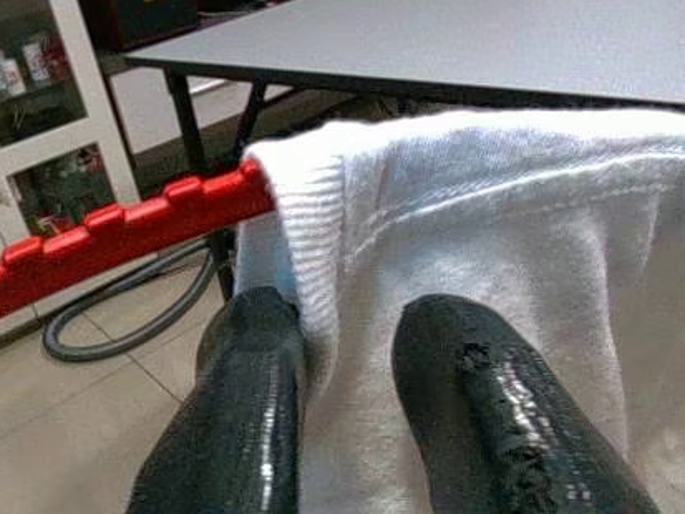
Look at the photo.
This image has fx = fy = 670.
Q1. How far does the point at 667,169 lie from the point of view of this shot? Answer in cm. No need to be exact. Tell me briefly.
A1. The z-distance from the camera to the point at 667,169 is 11 cm.

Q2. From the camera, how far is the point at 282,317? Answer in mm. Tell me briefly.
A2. Measured from the camera, the point at 282,317 is 85 mm away.

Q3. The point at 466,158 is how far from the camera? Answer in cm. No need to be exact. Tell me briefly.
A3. The point at 466,158 has a depth from the camera of 10 cm.

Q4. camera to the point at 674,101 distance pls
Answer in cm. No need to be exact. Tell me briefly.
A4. The camera is separated from the point at 674,101 by 54 cm.

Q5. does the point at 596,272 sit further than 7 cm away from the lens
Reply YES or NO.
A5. YES

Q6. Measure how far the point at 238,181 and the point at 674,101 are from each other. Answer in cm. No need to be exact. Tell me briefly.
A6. Measured in 3D, the distance from the point at 238,181 to the point at 674,101 is 54 cm.

